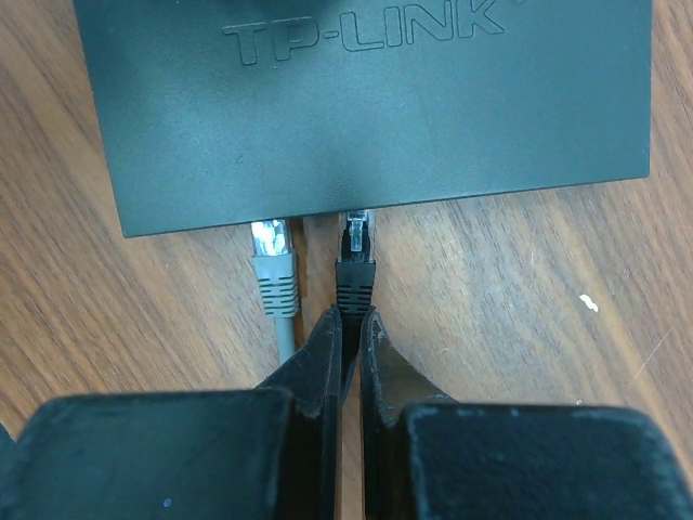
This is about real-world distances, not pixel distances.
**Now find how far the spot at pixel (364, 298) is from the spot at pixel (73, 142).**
Close to 114 millimetres.

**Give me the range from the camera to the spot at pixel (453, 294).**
Maybe 156 millimetres.

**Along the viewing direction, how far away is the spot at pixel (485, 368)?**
Estimated at 162 millimetres.

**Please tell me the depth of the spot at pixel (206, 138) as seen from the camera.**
Somewhere near 120 millimetres.

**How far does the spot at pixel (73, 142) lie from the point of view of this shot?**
About 146 millimetres.

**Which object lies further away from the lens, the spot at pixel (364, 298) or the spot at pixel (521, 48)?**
The spot at pixel (364, 298) is the farther one.

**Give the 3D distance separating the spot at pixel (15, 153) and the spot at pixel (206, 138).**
Roughly 81 millimetres.

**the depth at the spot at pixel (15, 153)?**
147 millimetres, roughly.

